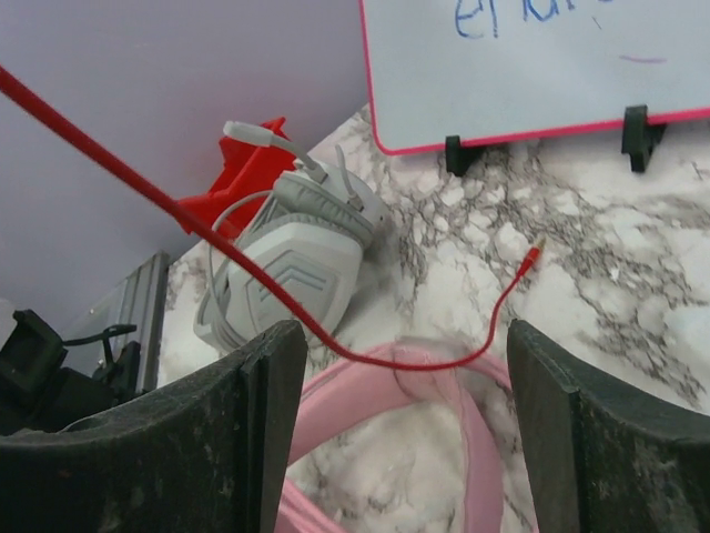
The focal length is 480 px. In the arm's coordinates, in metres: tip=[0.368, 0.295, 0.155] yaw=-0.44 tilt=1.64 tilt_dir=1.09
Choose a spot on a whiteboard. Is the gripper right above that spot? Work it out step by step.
Whiteboard: pixel (495, 71)
Where the gripper would land: (549, 482)
Error right in the image ≈ 0.037 m (measured in the arm's xy plane; from this camera angle, the point appears left of the landing spot)
Error up in the image ≈ 0.286 m
Image right, in the arm's axes = (cos(yaw), sin(yaw)) = (cos(-0.44), sin(-0.44)) = (0.905, -0.426)
Image up, in the arm's axes = (-sin(yaw), cos(yaw)) = (0.426, 0.905)
Move = error right × image right + error up × image up = 0.037 × (0.905, -0.426) + 0.286 × (0.426, 0.905) = (0.155, 0.243) m
New position = tip + move = (0.368, 0.295) + (0.155, 0.243) = (0.523, 0.538) m
Length of the move = √(0.155² + 0.243²) = 0.288 m
Lined up (within 0.02 m)? 0.288 ≥ 0.02, so no
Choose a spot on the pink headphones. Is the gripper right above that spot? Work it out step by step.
Pink headphones: pixel (354, 391)
Where the gripper would land: (549, 482)
Error right in the image ≈ -0.096 m
Error up in the image ≈ 0.059 m
Image right, in the arm's axes = (cos(yaw), sin(yaw)) = (cos(-0.44), sin(-0.44)) = (0.905, -0.426)
Image up, in the arm's axes = (-sin(yaw), cos(yaw)) = (0.426, 0.905)
Move = error right × image right + error up × image up = -0.096 × (0.905, -0.426) + 0.059 × (0.426, 0.905) = (-0.062, 0.094) m
New position = tip + move = (0.368, 0.295) + (-0.062, 0.094) = (0.306, 0.389) m
Length of the move = √((-0.062)² + 0.094²) = 0.113 m
Lined up (within 0.02 m)? 0.113 ≥ 0.02, so no
